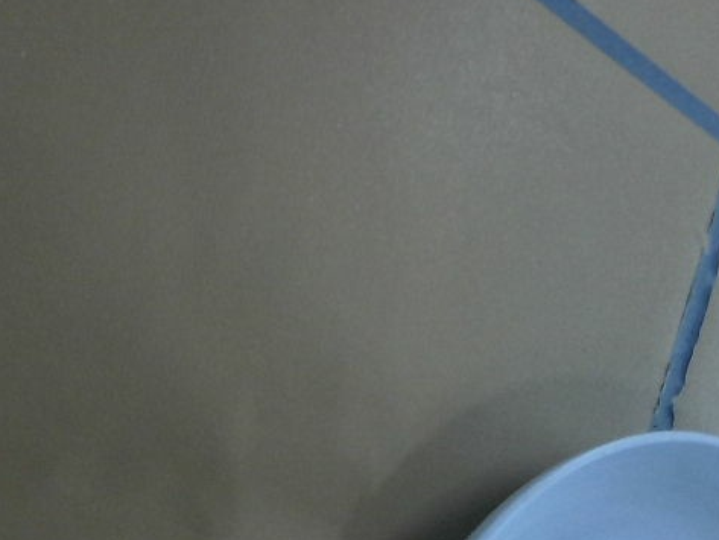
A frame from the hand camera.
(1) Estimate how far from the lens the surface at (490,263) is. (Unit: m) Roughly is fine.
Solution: About 0.22 m
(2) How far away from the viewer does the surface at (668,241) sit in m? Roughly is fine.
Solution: About 0.25 m
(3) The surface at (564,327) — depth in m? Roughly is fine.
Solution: About 0.23 m
